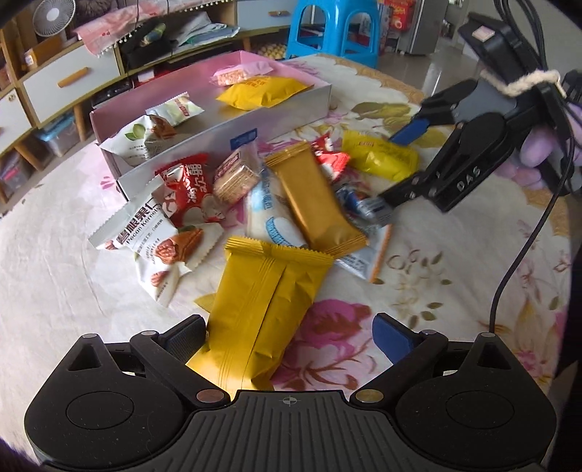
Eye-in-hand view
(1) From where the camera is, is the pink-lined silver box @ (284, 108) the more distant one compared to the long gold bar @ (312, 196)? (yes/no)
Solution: Yes
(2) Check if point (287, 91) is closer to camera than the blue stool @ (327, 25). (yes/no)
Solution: Yes
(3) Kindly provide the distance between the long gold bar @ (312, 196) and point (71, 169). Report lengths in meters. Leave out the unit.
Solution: 0.307
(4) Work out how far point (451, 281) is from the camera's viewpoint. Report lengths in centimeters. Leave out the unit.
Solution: 19.0
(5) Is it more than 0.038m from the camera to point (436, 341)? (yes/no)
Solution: Yes
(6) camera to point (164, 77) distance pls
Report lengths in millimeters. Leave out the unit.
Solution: 288
